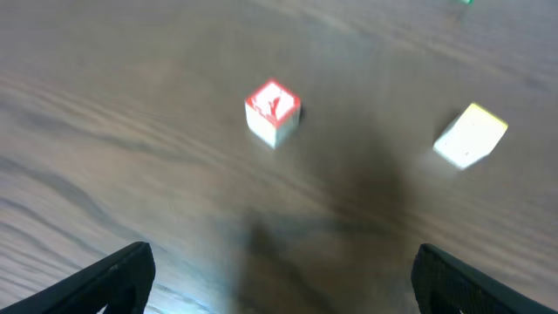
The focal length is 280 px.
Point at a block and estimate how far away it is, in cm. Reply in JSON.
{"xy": [467, 140], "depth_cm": 20.2}
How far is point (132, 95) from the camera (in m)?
0.24
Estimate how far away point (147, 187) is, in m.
0.20
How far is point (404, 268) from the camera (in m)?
0.19
